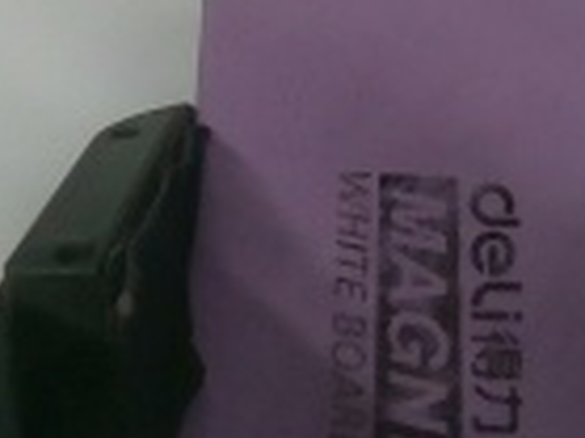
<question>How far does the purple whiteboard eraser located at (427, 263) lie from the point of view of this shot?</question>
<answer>8.4 centimetres</answer>
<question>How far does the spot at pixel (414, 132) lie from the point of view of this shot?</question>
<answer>8.7 centimetres</answer>
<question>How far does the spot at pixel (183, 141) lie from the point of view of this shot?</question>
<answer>8.7 centimetres</answer>
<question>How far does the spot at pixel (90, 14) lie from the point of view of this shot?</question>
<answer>13.7 centimetres</answer>
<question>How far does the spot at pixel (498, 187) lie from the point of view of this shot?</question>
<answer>8.5 centimetres</answer>
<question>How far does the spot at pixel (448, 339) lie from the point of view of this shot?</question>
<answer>8.3 centimetres</answer>
